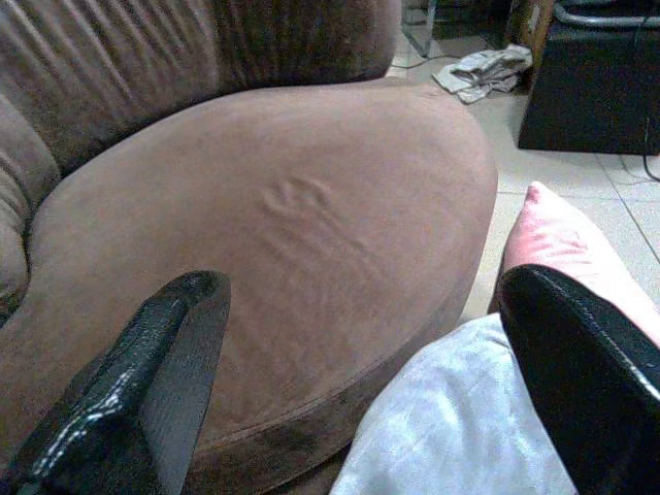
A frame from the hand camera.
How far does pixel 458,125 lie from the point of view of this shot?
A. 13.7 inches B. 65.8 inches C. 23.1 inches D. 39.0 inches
C
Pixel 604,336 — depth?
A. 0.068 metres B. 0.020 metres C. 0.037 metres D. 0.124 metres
A
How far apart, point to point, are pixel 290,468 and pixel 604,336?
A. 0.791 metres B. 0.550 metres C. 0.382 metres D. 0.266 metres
C
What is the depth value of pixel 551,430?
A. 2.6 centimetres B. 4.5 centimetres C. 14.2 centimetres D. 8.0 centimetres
D
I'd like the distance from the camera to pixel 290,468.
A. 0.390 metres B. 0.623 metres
A
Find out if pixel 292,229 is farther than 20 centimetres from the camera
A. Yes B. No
A
